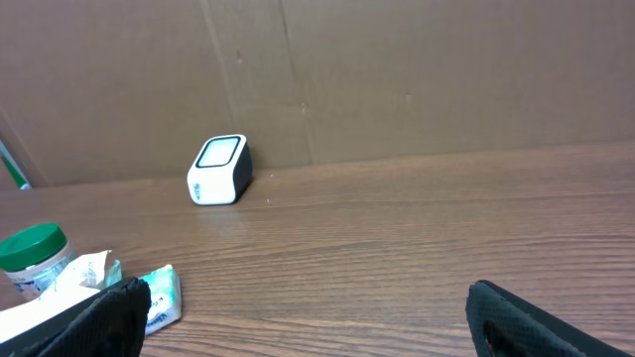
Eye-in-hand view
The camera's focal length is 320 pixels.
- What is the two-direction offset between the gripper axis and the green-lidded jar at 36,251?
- Shift 33 centimetres left and 16 centimetres down.
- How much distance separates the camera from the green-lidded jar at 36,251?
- It's roughly 37 centimetres from the lens.
